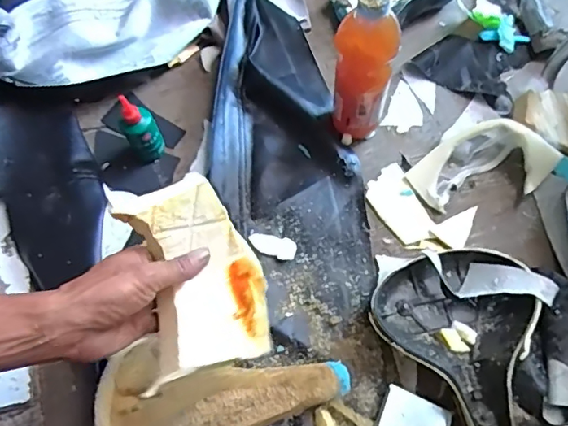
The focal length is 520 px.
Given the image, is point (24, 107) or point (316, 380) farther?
point (24, 107)

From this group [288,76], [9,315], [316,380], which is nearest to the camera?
[9,315]

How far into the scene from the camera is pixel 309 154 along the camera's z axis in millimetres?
697

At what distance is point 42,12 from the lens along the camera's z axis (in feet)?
2.215

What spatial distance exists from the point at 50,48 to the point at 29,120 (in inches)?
4.00

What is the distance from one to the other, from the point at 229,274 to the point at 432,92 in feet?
1.457

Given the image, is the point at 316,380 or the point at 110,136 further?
the point at 110,136

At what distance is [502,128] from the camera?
0.682 meters

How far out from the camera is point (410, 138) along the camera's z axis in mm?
714

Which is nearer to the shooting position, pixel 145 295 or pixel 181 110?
pixel 145 295

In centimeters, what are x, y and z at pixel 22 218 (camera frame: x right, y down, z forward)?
(-32.4, 0.7, 63.8)

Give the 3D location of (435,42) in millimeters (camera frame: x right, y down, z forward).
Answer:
(227, -255, 772)

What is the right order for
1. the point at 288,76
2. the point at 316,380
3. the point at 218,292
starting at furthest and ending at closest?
the point at 288,76 → the point at 316,380 → the point at 218,292

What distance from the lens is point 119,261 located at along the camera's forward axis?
432 mm

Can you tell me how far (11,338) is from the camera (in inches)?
15.11

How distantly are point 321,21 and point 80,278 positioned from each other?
0.562m

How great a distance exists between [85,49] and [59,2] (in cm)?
6.4

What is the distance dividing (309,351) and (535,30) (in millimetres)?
582

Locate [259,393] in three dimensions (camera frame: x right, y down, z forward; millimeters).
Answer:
(-24, 181, 518)

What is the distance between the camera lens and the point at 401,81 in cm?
74.8

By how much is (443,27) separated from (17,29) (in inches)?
23.62

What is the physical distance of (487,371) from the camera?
22.82 inches

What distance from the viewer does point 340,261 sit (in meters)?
0.643
